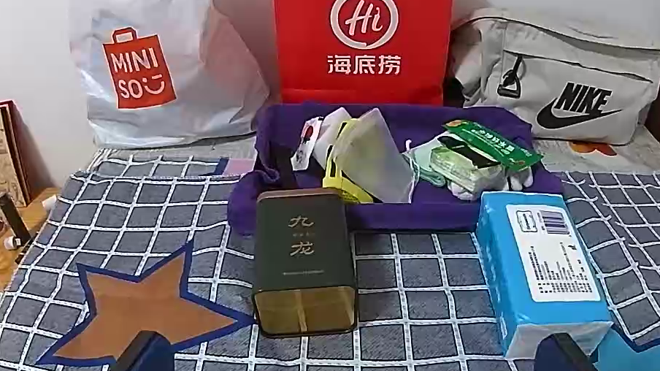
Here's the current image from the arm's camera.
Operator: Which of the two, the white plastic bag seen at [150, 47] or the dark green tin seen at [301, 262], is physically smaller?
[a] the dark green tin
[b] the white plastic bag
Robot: a
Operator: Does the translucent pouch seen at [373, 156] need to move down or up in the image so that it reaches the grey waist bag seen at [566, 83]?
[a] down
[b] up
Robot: b
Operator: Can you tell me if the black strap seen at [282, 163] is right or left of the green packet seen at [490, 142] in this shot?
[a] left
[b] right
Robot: a
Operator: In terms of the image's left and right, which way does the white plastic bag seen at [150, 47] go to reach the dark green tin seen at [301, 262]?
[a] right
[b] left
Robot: a
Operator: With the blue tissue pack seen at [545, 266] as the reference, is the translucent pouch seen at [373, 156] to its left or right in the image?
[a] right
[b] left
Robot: b
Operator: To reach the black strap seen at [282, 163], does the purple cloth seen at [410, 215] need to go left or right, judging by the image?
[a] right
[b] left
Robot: b
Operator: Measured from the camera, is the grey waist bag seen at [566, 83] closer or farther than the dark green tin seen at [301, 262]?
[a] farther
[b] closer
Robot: a
